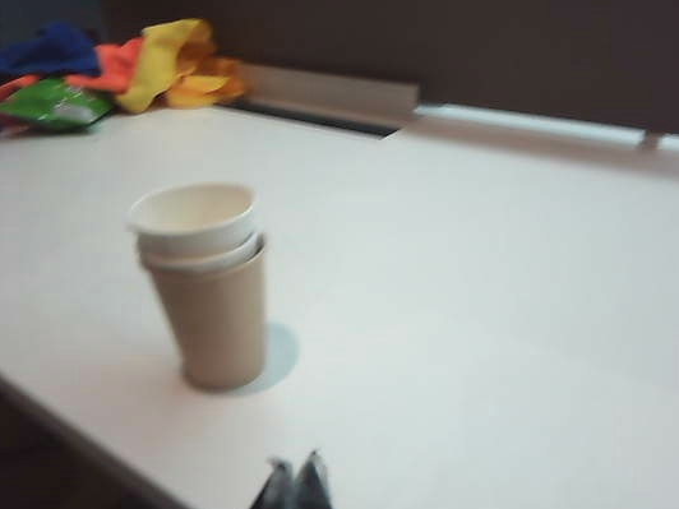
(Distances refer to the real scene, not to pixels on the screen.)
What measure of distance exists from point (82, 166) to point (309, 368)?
0.52 metres

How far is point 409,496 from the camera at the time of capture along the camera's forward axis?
0.30 metres

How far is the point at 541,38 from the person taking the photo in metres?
0.75

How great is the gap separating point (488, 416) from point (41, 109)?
794mm

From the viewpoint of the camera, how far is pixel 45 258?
549 millimetres

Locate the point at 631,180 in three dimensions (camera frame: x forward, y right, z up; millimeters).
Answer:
(647, 328, 83)

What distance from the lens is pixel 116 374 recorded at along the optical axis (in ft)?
1.30

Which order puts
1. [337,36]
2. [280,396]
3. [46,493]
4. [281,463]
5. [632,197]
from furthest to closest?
[46,493] > [337,36] > [632,197] > [280,396] > [281,463]

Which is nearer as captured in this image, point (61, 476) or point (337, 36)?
point (337, 36)

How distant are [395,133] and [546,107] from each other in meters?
0.21

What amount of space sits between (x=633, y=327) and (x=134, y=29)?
1.13m

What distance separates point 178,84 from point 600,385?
86.3 centimetres

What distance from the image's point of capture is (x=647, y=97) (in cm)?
70.9

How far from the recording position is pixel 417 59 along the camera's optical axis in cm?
86.6

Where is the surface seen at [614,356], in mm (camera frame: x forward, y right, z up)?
(388, 184, -68)

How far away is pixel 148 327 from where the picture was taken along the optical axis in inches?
17.46

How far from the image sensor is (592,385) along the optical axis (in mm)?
366

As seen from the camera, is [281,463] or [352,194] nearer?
[281,463]

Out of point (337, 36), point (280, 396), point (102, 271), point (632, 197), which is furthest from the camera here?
point (337, 36)

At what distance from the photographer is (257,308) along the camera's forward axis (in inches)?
14.14

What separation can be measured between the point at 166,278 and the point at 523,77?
0.63 metres

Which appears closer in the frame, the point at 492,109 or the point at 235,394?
the point at 235,394

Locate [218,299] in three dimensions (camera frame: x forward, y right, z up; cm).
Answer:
(33.4, -6.9, -2.5)
